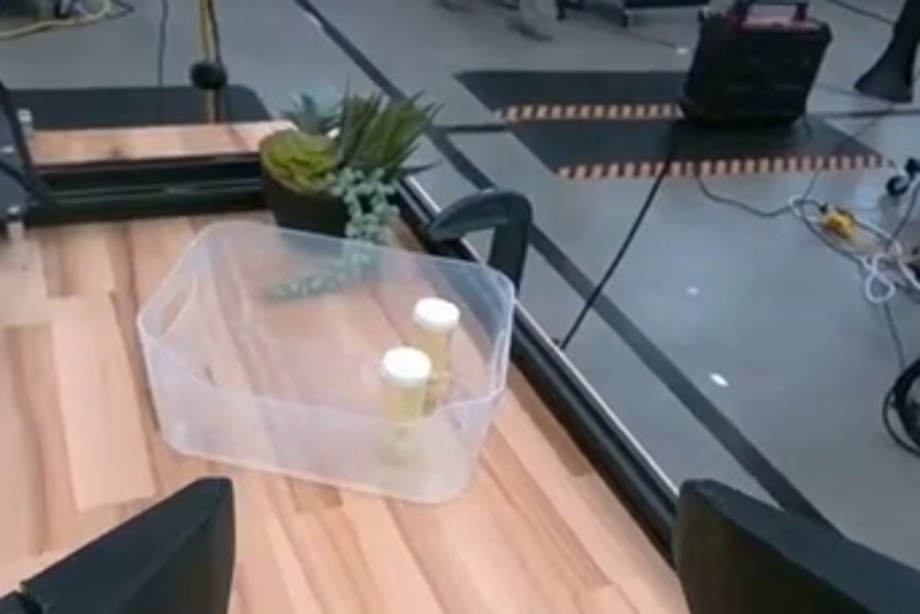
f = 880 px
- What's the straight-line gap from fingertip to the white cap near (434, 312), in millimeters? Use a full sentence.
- The gap between the jaw tips and the white cap near (434, 312) is about 421 millimeters.
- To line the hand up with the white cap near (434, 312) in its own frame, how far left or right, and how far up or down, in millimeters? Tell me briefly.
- You'd move 18 millimeters right and 103 millimeters down.
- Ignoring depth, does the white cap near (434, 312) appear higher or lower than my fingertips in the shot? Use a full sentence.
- In the shot, the white cap near (434, 312) appears higher than the fingertips.
